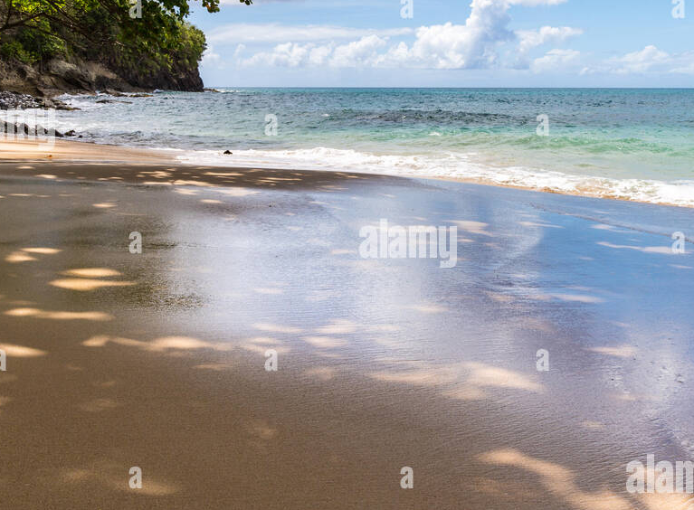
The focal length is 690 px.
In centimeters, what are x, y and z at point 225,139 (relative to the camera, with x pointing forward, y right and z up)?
(2691, -452, 433)

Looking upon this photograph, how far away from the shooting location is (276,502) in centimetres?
252

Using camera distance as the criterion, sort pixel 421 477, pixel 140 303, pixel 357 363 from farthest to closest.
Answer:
pixel 140 303 → pixel 357 363 → pixel 421 477

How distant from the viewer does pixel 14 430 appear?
2966 mm

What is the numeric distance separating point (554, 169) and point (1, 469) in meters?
16.5

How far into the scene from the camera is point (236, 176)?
493 inches

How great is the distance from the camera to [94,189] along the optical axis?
9.78m

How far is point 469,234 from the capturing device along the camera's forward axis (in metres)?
7.85

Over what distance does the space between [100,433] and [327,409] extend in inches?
39.0

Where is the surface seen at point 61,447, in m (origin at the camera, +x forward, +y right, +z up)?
(2.85, -1.14, -0.78)

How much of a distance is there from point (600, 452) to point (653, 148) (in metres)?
23.8

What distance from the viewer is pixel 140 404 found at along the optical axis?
3.27m

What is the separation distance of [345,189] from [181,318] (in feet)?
23.2

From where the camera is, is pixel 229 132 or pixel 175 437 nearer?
pixel 175 437

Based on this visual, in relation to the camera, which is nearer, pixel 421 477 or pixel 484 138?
pixel 421 477

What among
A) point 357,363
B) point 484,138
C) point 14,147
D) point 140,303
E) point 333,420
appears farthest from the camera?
point 484,138

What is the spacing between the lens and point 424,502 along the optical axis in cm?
254

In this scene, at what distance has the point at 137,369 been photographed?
3688 millimetres

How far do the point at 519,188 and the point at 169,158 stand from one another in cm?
860

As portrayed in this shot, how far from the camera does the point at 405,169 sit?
1799cm

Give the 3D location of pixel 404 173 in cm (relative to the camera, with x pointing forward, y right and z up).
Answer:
(1699, 142, 199)

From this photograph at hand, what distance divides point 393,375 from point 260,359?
2.47ft

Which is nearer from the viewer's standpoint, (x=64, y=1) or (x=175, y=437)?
(x=175, y=437)
